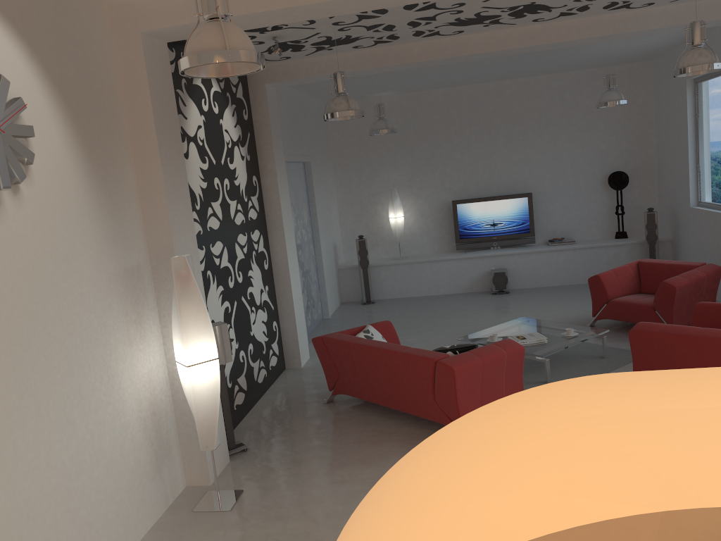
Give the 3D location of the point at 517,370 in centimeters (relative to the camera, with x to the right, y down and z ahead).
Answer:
(131, 84, 522)

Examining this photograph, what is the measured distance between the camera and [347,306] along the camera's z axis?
35.0 feet

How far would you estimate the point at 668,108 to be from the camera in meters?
9.66

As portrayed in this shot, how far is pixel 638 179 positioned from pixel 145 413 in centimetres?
916

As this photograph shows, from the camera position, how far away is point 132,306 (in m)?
4.21

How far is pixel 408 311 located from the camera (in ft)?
32.1

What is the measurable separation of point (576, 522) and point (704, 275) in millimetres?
7139

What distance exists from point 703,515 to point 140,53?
14.3 ft

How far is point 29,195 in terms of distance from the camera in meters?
3.30

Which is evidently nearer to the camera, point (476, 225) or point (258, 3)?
point (258, 3)

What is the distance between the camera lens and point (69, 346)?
352 centimetres

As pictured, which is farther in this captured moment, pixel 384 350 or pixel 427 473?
pixel 384 350

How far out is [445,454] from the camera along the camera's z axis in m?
1.18

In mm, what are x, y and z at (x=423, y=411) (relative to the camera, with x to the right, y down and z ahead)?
(515, 1148, 5101)

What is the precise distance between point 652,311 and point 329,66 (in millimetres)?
4489

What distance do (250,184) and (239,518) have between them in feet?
12.1

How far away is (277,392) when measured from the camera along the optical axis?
6657mm

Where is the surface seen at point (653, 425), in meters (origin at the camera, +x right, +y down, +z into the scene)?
(0.46, 0.25, 0.99)

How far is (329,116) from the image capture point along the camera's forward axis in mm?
5565

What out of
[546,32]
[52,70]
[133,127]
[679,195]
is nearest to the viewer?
[52,70]

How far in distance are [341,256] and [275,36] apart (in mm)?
6060

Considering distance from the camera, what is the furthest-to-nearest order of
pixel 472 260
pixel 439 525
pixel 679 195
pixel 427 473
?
1. pixel 472 260
2. pixel 679 195
3. pixel 427 473
4. pixel 439 525

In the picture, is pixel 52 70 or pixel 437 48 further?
pixel 437 48
